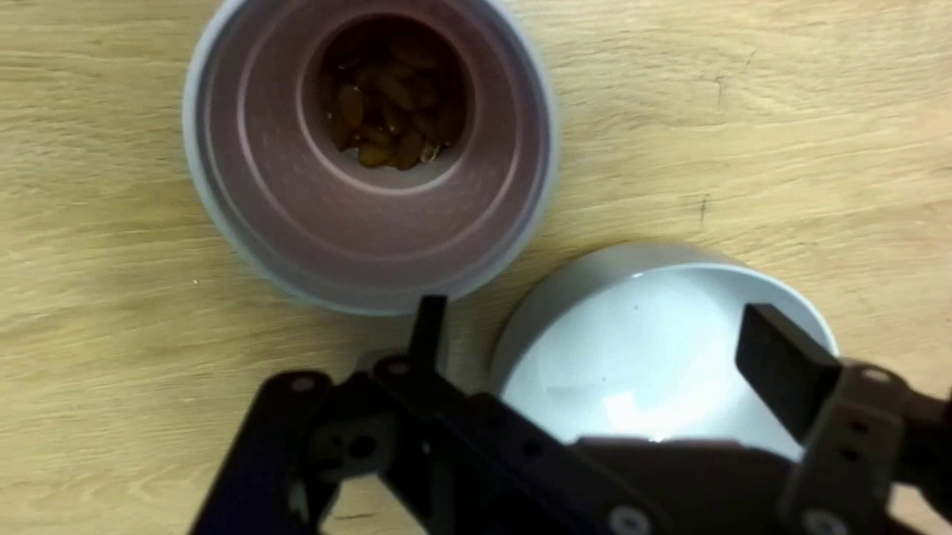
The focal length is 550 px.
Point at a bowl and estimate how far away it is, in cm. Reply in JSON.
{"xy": [368, 238], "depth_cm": 18.9}
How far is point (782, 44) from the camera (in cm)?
25.6
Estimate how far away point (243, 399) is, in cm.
29.6
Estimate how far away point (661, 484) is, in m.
0.086
